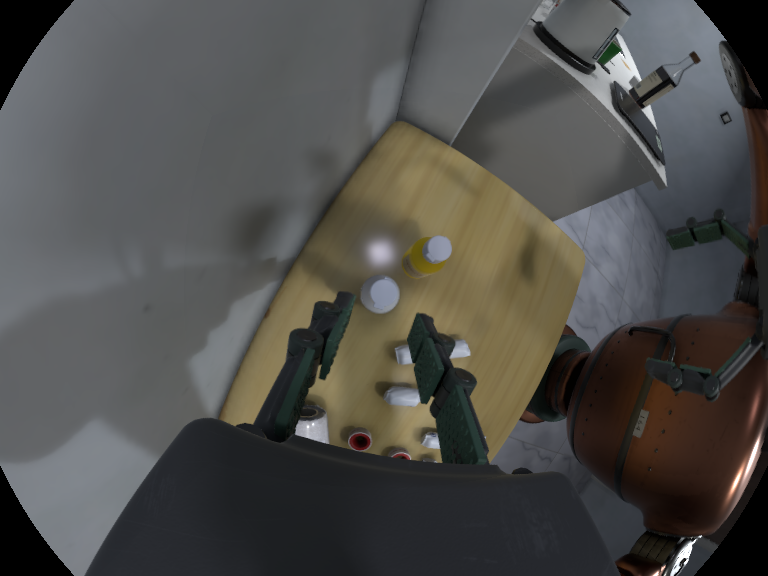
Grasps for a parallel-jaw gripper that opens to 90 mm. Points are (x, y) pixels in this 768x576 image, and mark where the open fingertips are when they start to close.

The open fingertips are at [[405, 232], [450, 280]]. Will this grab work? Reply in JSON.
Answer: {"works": true}

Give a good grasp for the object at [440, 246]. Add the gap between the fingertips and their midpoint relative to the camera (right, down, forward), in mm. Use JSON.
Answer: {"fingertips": [[413, 235], [441, 277]], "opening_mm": 55, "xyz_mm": [48, -35, 274]}

